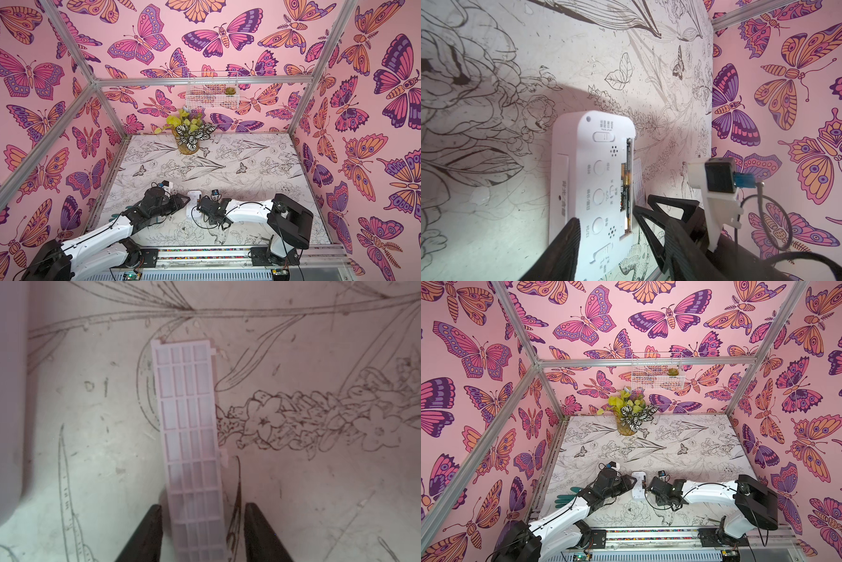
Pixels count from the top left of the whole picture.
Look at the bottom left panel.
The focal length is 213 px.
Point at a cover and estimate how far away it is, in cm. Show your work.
Position in the image: (191, 446)
Edge pixels: (164, 455), (219, 451)
Size in the image = √((219 - 164)² + (455 - 451)²) = 55 px
Real size ≈ 2.5 cm
Depth = focal length · real size / size in the image = 213 · 2.5 / 55 = 9.7 cm
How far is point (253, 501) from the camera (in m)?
0.099
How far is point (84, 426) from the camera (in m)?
0.094
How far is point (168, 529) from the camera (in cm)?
10.0
